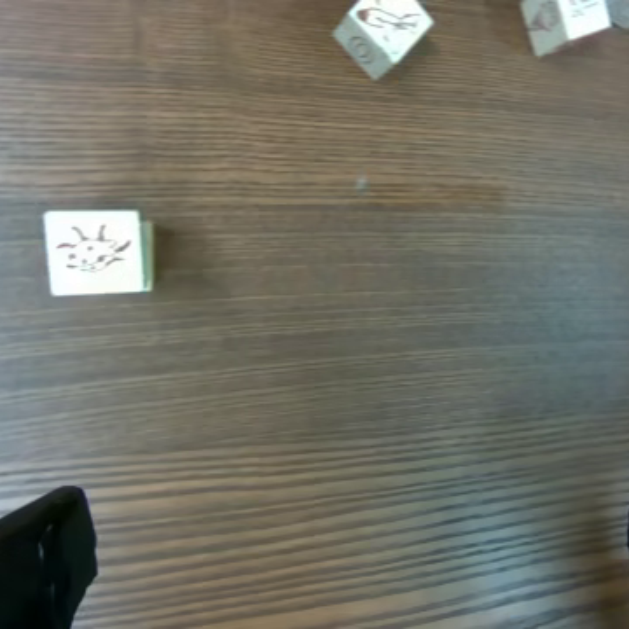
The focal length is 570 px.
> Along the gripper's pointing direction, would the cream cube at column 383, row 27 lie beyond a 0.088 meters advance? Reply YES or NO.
YES
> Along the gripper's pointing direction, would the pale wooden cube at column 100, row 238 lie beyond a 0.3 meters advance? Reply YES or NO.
NO
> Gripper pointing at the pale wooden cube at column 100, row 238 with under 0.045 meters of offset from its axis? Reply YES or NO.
NO
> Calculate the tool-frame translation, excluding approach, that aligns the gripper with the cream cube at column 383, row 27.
0.006 meters right, 0.077 meters up
